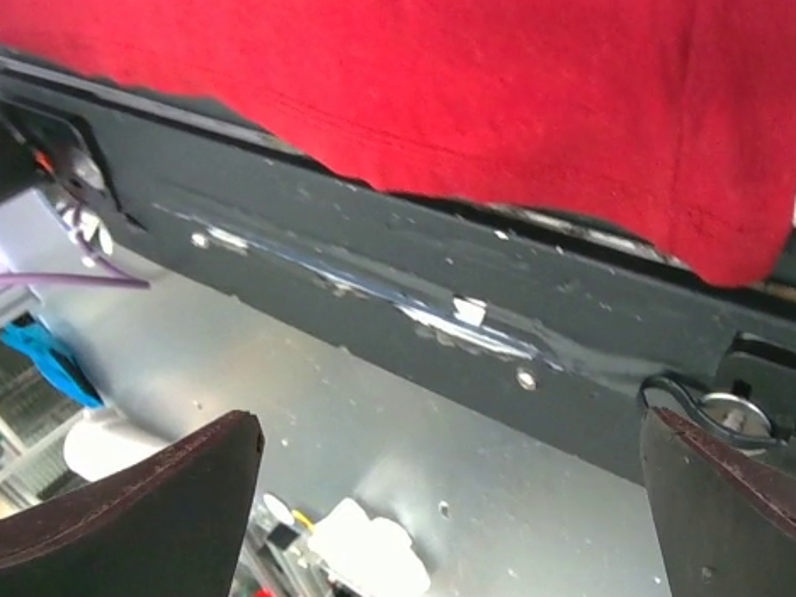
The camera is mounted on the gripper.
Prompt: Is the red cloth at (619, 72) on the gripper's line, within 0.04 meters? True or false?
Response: False

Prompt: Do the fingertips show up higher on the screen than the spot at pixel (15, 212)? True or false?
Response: False

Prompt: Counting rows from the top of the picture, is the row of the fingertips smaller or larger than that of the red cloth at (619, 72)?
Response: Larger

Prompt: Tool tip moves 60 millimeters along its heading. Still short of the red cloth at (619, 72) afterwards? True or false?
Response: True

